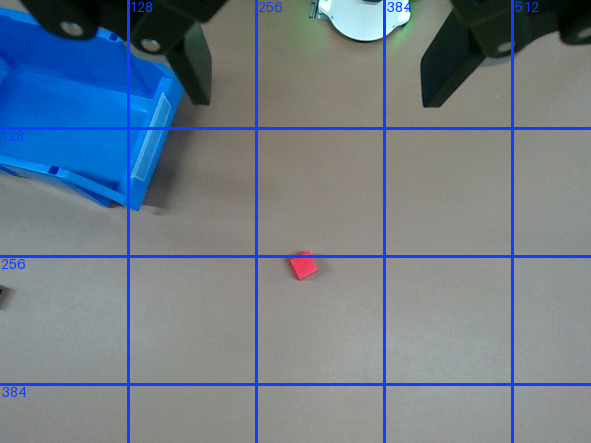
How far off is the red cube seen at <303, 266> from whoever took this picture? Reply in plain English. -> I'd estimate 584 millimeters.
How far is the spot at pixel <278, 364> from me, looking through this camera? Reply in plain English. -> Close to 568 millimeters.
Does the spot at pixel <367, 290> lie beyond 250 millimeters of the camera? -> Yes.
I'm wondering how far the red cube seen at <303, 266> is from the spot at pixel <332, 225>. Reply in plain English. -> Estimated: 94 millimeters.
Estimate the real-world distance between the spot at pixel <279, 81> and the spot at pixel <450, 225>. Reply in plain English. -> Best guess: 416 millimeters.
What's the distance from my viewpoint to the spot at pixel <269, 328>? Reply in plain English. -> 581 millimeters, roughly.
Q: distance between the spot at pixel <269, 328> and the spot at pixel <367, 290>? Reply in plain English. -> I get 176 millimeters.
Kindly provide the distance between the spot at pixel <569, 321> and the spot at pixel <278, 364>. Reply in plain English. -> Estimated: 497 millimeters.
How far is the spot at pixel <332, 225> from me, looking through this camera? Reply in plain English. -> 626 millimeters, roughly.
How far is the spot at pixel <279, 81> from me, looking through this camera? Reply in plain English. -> That's 689 millimeters.
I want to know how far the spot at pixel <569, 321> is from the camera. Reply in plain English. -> That's 603 millimeters.
